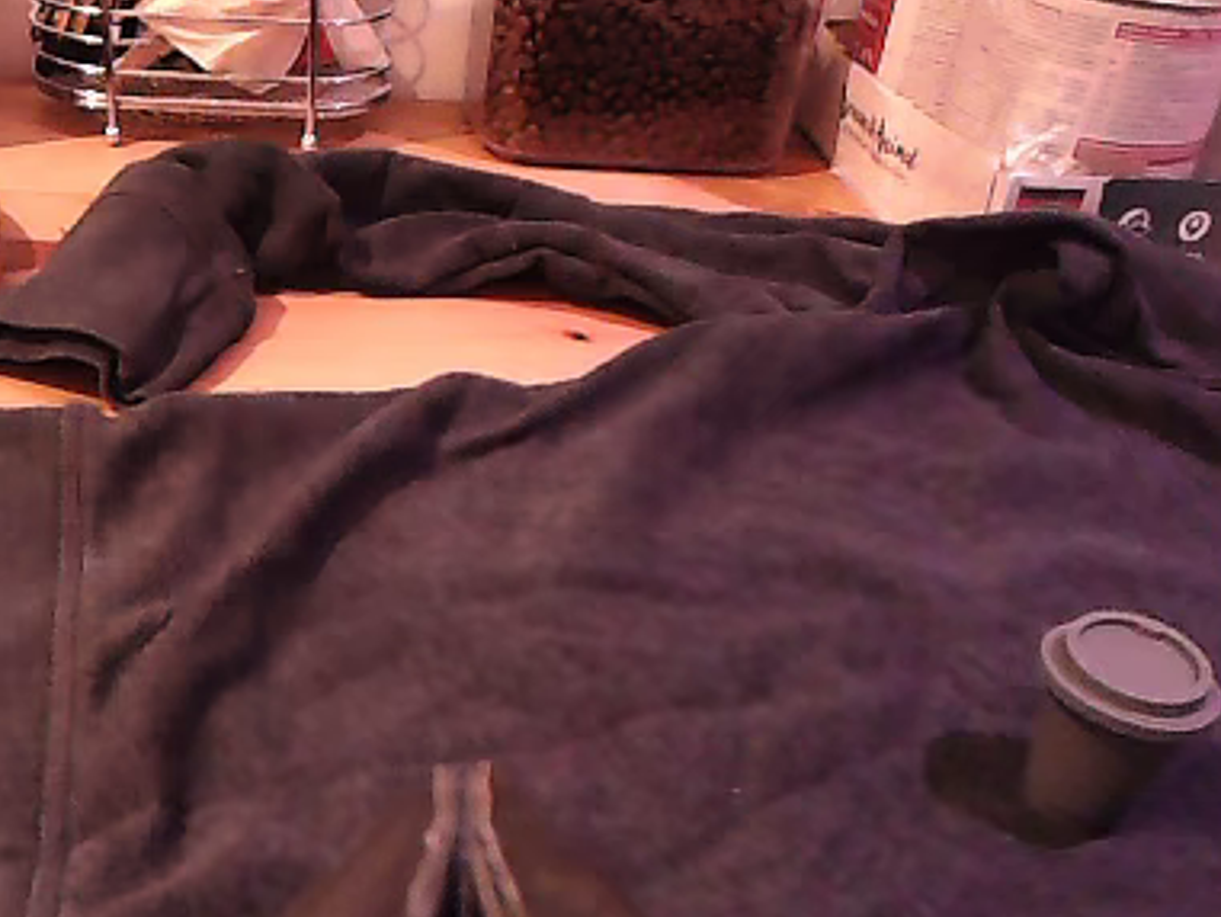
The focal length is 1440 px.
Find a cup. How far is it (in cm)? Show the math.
Pixel: (1136, 690)
Endpoints: (1022, 793), (1174, 632)
Span in the image = sqrt((1174 - 1022)^2 + (793 - 632)^2) = 221 px
Actual span: about 4.3 cm
Depth = focal length * actual span / span in the image = 1440 * 4.3 / 221 = 28.0 cm
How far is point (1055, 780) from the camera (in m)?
0.29
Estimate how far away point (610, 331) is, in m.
0.46
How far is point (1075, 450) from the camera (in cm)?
39.8
